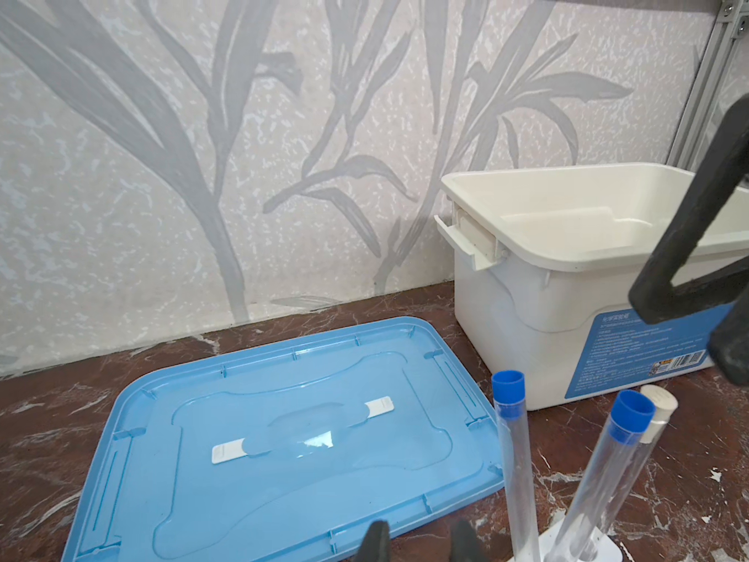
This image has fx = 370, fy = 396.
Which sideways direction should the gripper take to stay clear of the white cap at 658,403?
left

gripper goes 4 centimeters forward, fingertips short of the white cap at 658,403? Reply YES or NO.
YES

